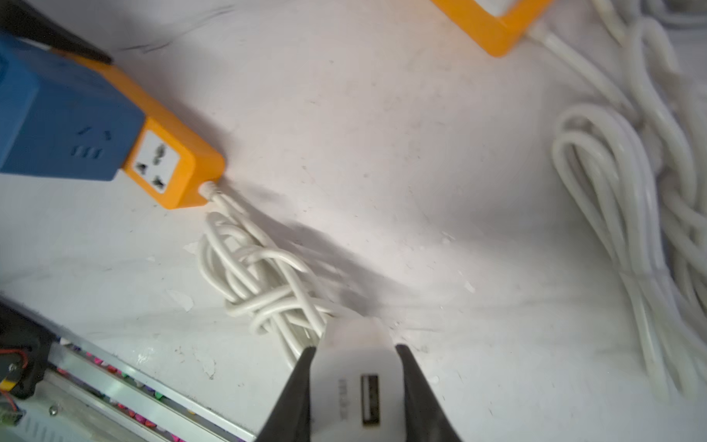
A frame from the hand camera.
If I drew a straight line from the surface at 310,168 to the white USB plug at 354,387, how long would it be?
About 0.162 meters
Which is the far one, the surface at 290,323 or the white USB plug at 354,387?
The surface at 290,323
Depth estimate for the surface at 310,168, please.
About 0.207 meters
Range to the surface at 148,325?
About 0.246 meters
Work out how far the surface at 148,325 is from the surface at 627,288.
About 0.384 meters
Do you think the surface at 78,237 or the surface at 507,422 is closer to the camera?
The surface at 507,422
